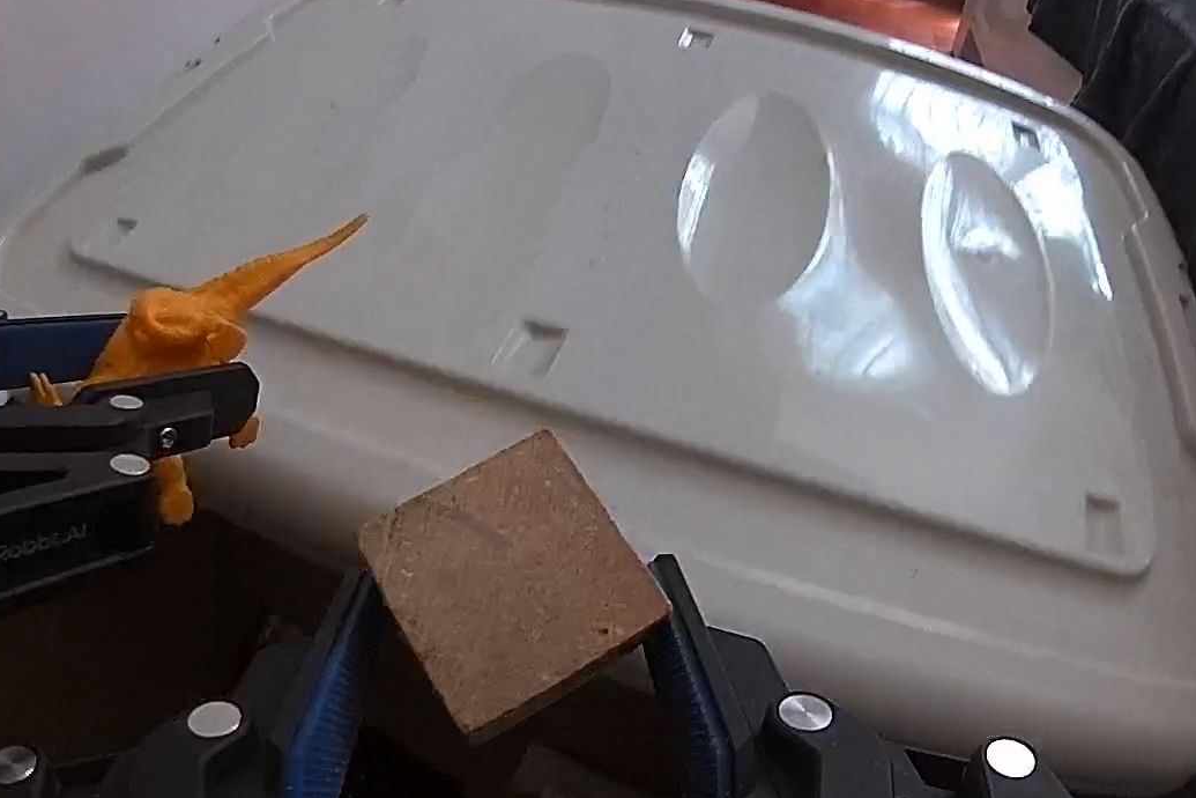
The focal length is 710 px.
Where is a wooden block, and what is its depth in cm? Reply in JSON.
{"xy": [509, 579], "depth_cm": 9.7}
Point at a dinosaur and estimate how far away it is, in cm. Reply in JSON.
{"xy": [169, 330], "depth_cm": 16.1}
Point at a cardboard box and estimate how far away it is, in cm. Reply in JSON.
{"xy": [79, 674], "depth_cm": 32.0}
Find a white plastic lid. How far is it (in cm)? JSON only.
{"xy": [855, 324], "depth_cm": 25.2}
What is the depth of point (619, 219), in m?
0.293
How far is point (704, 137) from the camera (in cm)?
33.1
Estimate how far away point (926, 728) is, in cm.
16.1
